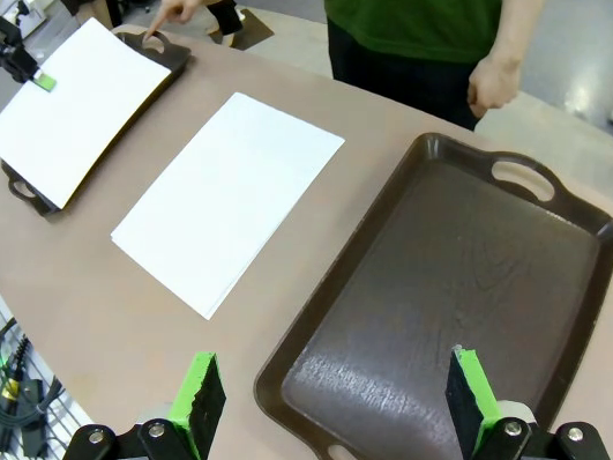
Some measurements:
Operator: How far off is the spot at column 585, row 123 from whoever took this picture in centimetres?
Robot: 151 cm
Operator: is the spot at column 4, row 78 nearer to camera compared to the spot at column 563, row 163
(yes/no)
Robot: no
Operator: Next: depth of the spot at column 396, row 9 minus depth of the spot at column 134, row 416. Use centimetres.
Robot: 13 cm
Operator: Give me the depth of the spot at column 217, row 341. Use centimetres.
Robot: 46 cm
